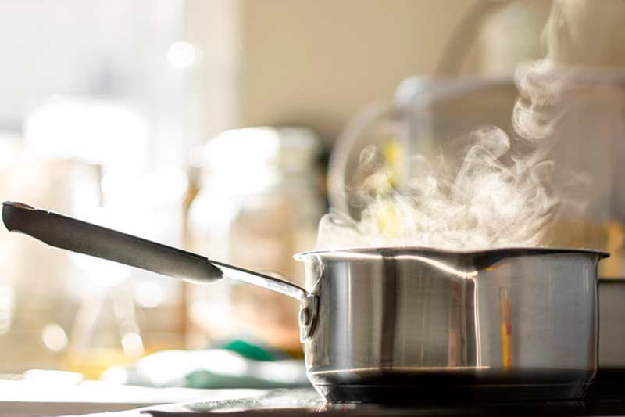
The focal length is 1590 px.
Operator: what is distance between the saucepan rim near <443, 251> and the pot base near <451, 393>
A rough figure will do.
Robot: ~8 centimeters.
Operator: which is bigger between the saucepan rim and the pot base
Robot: The saucepan rim.
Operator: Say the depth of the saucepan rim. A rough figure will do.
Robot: ~88 centimeters.
